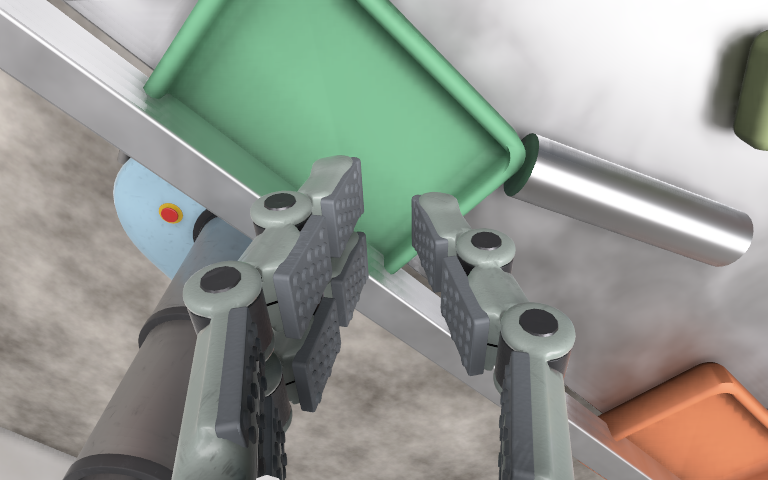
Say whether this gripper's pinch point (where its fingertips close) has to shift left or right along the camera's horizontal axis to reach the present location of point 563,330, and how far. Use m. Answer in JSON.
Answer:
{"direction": "right", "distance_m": 0.035}

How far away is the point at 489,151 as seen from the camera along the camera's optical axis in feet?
0.830

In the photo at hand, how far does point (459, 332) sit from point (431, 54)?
0.144 meters

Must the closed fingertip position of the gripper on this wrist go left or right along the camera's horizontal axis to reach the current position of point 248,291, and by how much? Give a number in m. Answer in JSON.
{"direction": "left", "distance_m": 0.027}

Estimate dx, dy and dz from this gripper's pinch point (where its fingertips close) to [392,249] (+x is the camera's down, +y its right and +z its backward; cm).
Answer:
(0.8, 0.4, -13.8)

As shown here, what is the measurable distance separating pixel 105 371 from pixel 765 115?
1874 millimetres

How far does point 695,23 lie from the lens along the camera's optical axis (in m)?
0.225

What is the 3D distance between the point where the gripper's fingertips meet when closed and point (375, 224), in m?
0.135

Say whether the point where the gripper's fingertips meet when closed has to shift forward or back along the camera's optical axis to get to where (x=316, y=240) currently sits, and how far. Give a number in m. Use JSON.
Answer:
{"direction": "back", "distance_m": 0.037}

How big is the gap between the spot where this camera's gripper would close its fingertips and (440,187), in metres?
0.127

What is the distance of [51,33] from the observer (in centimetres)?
20.1

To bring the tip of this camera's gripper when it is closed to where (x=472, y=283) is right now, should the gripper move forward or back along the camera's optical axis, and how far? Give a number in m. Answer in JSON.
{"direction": "back", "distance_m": 0.035}

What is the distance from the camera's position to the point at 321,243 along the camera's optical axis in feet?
0.369

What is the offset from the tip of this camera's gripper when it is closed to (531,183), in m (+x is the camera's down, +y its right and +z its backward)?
(-0.025, 0.071, -0.090)

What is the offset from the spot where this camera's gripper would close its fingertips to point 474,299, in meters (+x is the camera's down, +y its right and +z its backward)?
(0.015, 0.019, 0.039)

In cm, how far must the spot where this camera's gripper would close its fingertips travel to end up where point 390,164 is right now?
11.9

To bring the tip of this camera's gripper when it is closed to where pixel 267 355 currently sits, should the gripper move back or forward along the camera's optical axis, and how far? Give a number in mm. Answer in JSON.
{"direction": "back", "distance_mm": 45}

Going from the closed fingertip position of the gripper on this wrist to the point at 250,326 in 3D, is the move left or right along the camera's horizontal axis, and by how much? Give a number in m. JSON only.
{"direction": "left", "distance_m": 0.026}

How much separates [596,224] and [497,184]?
0.194 feet

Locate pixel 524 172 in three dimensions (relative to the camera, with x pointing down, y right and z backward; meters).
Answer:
(-0.034, 0.070, -0.241)
